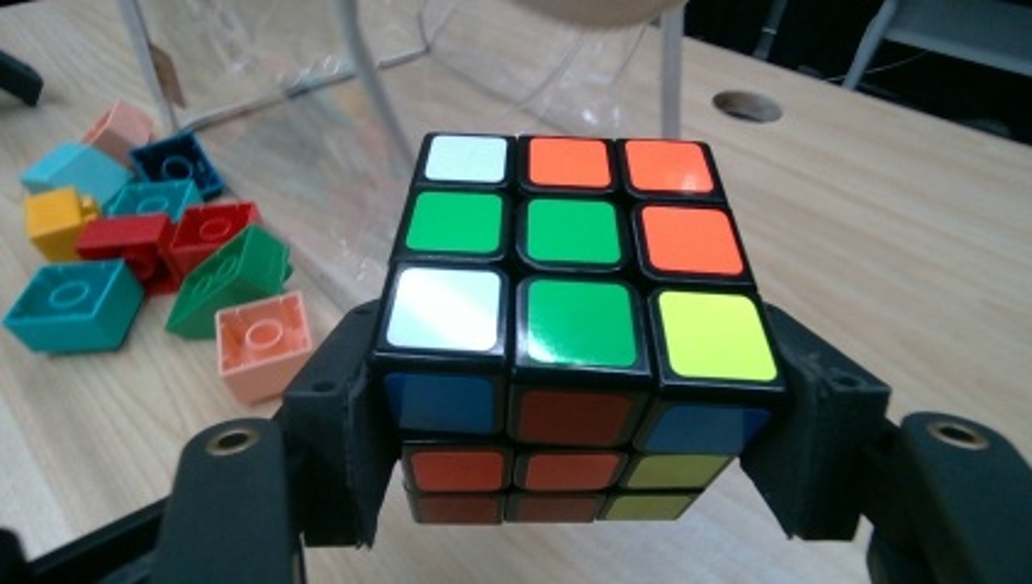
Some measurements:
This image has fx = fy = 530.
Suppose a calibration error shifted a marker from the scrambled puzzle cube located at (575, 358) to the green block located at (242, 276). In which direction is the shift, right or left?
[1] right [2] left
2
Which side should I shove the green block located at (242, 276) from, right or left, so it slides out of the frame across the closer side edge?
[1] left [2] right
2
